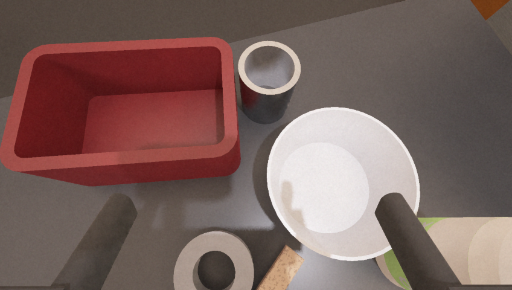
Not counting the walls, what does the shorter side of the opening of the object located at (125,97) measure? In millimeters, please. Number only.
78

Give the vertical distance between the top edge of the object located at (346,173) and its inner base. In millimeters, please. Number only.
45

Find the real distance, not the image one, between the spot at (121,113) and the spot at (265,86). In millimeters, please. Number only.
143

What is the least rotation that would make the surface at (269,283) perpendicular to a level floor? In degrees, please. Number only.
90

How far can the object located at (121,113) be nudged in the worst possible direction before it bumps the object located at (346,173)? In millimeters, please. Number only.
24

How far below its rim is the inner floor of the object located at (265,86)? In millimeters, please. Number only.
57

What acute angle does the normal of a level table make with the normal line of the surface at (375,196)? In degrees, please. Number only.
72

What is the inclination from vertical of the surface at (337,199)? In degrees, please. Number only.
90

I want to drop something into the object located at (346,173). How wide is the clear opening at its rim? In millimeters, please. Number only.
105

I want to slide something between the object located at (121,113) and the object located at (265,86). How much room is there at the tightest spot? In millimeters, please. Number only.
3

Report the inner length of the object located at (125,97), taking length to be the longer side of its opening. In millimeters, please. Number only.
133

